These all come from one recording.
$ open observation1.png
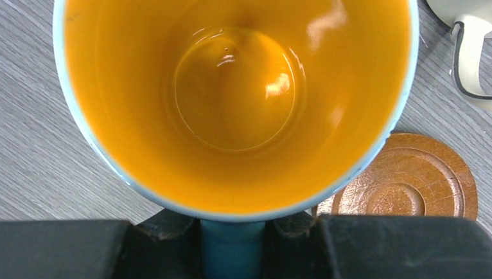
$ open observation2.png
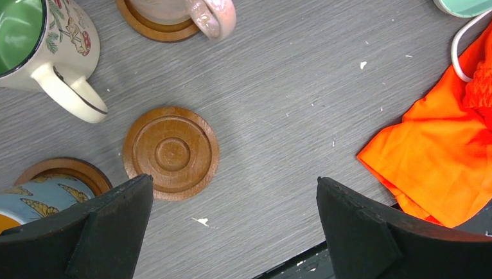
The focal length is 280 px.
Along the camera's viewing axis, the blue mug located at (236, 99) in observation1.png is 15.1 centimetres out.
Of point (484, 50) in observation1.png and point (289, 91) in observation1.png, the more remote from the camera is point (484, 50) in observation1.png.
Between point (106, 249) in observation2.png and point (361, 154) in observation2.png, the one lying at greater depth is point (361, 154) in observation2.png.
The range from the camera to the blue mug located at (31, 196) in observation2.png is 22.1 centimetres.
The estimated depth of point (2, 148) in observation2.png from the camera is 29.4 centimetres.
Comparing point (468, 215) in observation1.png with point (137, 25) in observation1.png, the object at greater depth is point (468, 215) in observation1.png.
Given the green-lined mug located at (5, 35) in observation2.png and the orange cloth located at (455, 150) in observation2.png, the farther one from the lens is the orange cloth.
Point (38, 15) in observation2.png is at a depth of 27.8 centimetres.
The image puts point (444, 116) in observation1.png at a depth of 19.2 centimetres.
